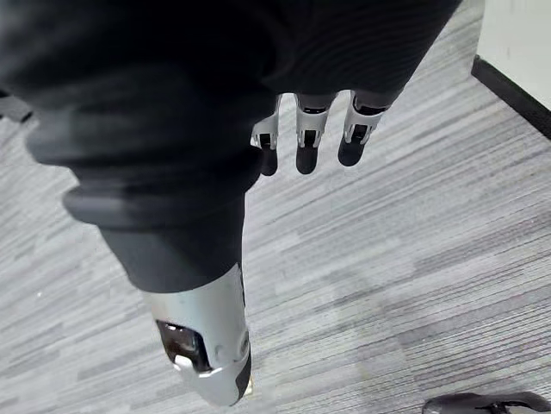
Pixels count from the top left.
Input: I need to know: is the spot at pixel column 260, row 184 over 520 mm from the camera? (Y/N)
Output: Y
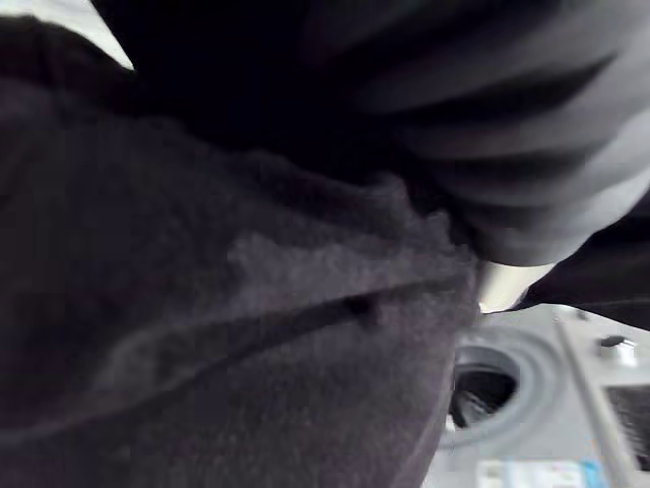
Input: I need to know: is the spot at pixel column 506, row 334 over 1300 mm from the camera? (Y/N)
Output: N
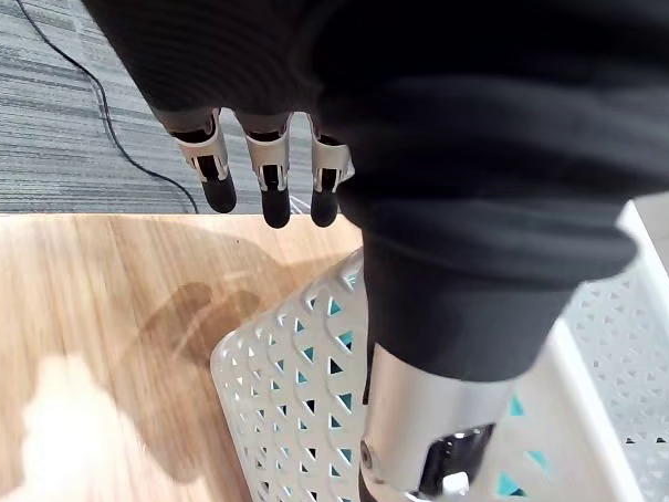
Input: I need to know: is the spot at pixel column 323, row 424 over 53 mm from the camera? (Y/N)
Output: Y
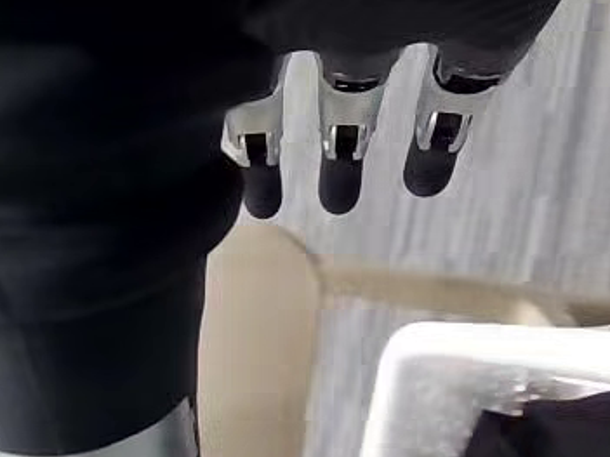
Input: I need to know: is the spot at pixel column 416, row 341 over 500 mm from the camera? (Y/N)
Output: N
